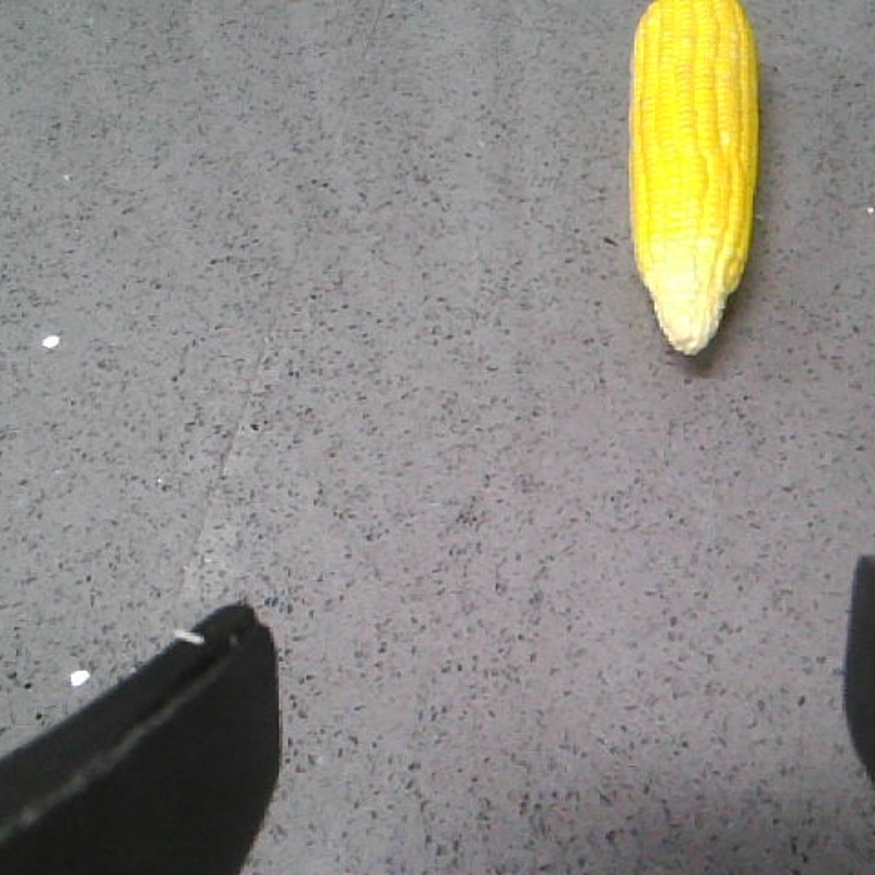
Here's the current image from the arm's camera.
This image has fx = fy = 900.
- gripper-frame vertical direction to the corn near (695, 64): Up.
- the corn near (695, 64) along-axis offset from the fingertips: 27.8cm.
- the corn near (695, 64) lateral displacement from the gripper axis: 5.1cm to the right.
